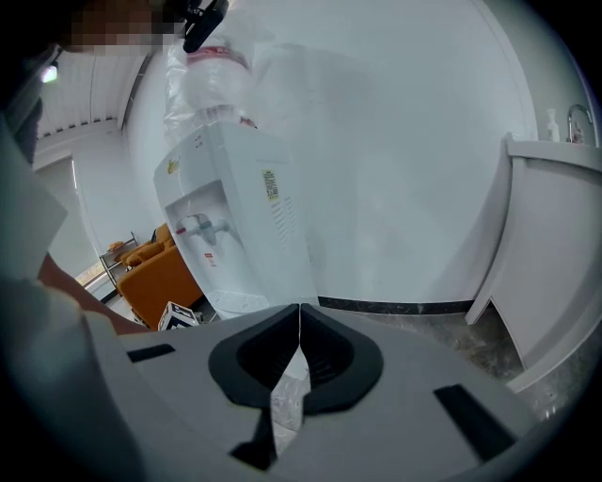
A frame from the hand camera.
- farther from camera: the surface at (258, 224) or the surface at (370, 240)?
- The surface at (370, 240)
- How much distance separates the camera from the surface at (187, 282)? Answer in cm.
- 72.1 centimetres
- How far away does the surface at (317, 211) sit from the point where this was shot? Answer in cm.
- 50.3 centimetres
